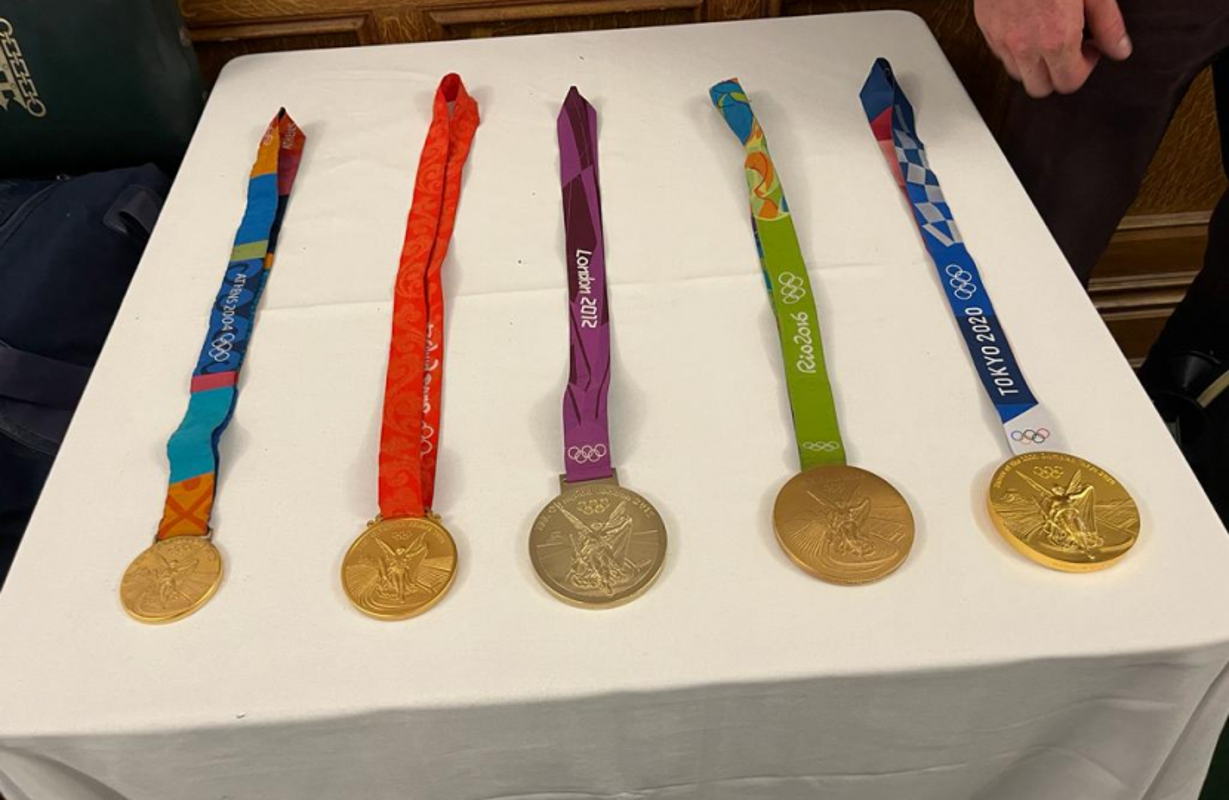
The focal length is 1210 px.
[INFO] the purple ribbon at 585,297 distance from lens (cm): 81.9
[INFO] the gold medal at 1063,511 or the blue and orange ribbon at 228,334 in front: gold medal
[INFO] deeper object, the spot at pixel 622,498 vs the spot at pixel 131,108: spot at pixel 131,108
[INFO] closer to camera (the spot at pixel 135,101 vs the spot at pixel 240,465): spot at pixel 240,465
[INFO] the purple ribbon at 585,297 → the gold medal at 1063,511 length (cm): 33.4
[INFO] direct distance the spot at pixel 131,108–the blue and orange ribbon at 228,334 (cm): 33.2
